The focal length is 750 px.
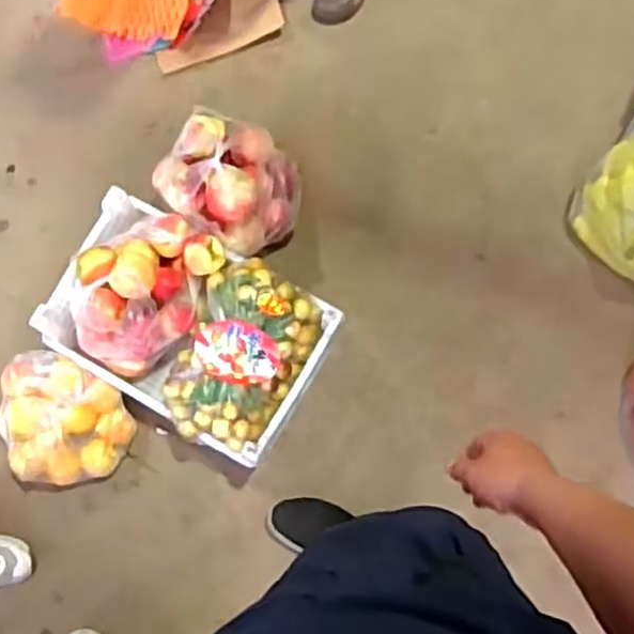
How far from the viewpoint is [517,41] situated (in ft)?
5.166

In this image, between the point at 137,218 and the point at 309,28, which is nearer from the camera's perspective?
the point at 137,218

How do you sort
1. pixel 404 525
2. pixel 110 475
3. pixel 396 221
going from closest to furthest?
1. pixel 404 525
2. pixel 110 475
3. pixel 396 221

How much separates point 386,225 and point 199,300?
0.402 m

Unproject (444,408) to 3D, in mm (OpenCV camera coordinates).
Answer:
(229, 175, 1434)

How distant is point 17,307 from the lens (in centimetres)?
146.9

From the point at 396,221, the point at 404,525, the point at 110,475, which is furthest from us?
the point at 396,221

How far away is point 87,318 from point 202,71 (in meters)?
0.589

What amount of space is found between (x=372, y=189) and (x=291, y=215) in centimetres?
17.2

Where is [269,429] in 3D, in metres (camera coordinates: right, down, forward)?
(-0.084, 0.196, 1.293)

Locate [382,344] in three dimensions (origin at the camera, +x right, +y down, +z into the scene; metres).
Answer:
(0.117, 0.058, 1.463)

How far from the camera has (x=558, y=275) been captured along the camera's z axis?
148.3cm

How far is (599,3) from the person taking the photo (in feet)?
5.146

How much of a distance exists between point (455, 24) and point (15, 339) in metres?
1.054

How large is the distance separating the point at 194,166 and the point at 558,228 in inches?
26.54

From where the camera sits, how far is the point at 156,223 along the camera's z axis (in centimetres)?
135.5

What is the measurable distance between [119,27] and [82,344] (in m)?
0.684

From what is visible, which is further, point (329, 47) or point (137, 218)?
point (329, 47)

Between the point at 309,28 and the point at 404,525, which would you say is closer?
the point at 404,525

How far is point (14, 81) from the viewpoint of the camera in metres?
1.512

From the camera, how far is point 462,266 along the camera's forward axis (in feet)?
4.940

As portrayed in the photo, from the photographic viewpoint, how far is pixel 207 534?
4.685 feet

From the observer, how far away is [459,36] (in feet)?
5.185
